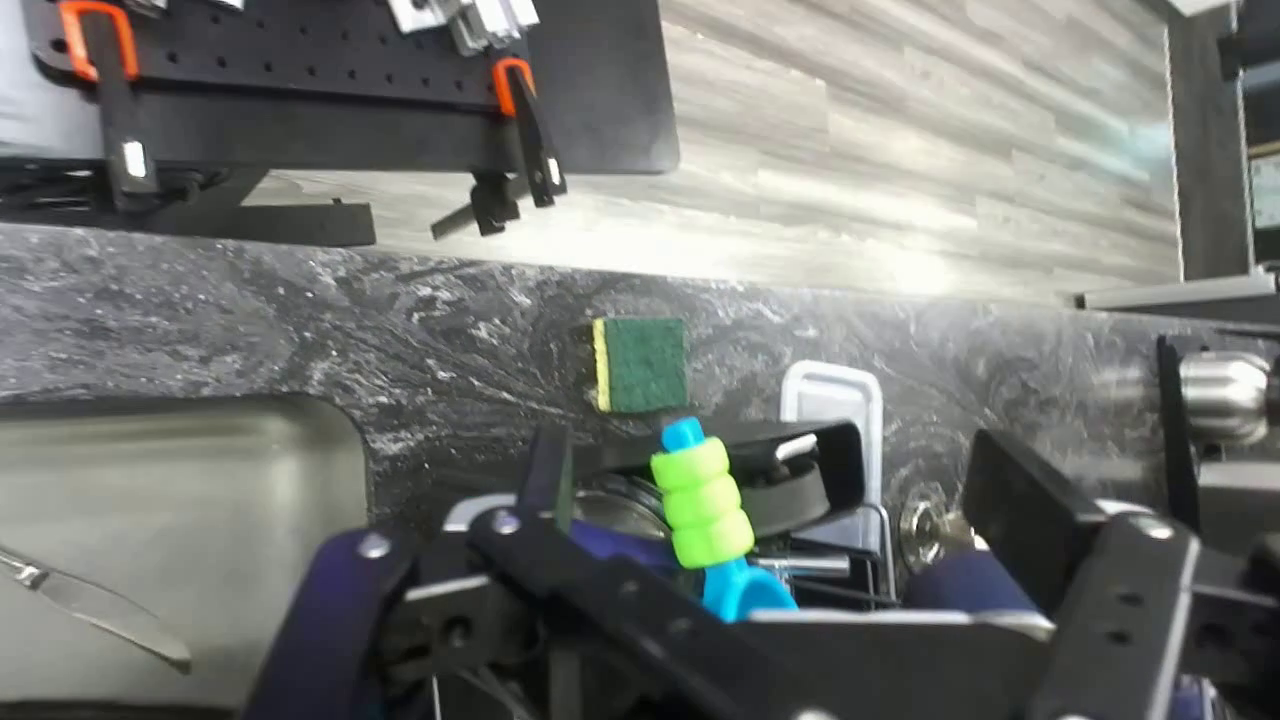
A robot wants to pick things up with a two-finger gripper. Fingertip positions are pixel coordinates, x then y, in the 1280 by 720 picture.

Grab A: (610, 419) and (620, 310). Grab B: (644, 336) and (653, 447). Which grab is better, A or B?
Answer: A

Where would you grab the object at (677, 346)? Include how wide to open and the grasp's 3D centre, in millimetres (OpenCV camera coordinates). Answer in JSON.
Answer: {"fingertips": [[633, 423], [640, 311]], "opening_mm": 90, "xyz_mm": [-2, 3, 583]}

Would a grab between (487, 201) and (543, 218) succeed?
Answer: No

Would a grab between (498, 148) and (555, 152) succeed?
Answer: Yes

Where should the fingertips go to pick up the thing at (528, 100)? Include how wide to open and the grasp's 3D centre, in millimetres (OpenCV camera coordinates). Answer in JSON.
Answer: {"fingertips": [[490, 171], [556, 111]], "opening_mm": 79, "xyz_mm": [-88, -170, 561]}

